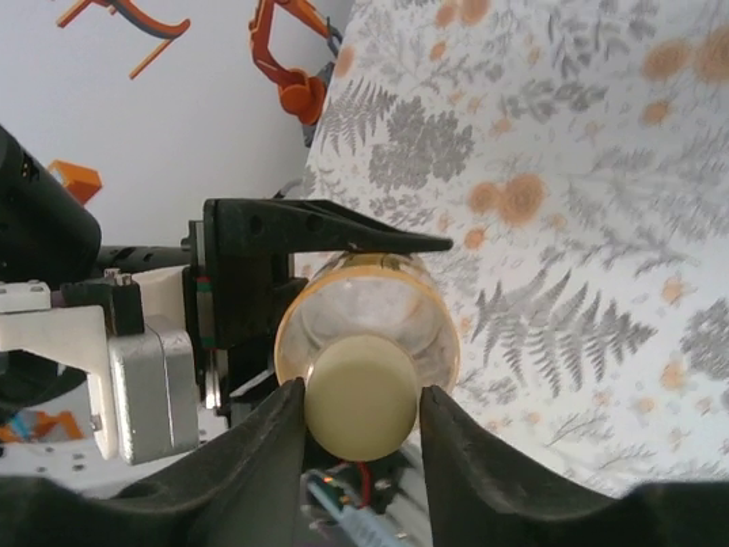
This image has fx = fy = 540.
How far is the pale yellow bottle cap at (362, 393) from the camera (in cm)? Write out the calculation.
Actual span ≈ 3.5 cm
Opposite edges: (362, 334), (362, 462)
Apparent span = 462 − 334 = 128 px
Depth = focal length × actual span ÷ apparent span = 540 × 3.5 ÷ 128 = 14.8 cm
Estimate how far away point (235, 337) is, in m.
0.23
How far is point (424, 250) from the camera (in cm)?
26.5
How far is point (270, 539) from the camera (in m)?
0.09
